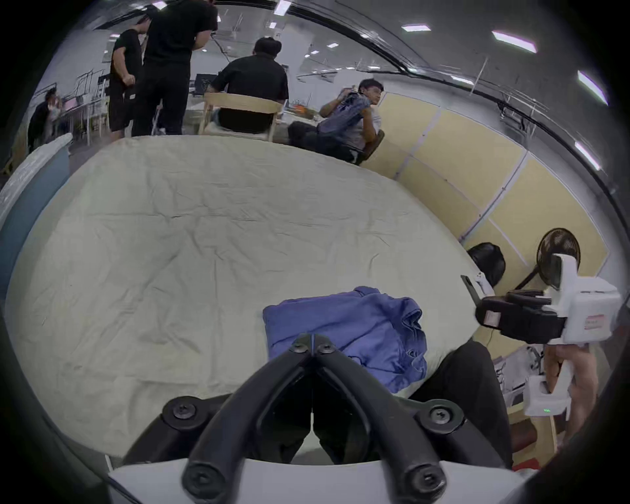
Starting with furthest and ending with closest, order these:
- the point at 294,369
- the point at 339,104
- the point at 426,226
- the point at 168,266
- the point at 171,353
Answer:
1. the point at 339,104
2. the point at 426,226
3. the point at 168,266
4. the point at 171,353
5. the point at 294,369

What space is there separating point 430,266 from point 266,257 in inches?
22.08

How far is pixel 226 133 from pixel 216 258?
112.5cm

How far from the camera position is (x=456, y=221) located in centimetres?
123.9

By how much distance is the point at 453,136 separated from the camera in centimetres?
117.4

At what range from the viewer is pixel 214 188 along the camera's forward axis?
1.472 feet

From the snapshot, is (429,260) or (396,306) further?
(429,260)

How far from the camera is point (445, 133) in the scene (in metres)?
1.241

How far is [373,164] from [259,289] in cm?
228.5

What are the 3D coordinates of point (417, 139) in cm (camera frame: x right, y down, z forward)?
(106.7, -118.9, 153.4)

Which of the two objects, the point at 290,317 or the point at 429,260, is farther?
the point at 429,260

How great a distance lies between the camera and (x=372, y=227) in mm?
603

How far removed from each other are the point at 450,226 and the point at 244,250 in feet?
5.238

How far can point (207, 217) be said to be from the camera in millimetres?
373

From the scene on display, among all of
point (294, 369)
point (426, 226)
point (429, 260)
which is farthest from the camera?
point (426, 226)

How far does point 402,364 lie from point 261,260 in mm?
314

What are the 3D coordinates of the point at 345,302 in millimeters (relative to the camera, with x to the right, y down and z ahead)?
(50, 82, 299)

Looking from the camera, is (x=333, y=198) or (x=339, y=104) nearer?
(x=333, y=198)

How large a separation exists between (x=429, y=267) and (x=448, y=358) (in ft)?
1.147

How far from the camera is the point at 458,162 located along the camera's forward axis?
1.178m

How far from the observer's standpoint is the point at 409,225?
75.9 centimetres

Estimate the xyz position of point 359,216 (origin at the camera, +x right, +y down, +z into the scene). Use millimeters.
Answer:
(154, -126, 625)

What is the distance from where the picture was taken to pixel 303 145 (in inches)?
50.90
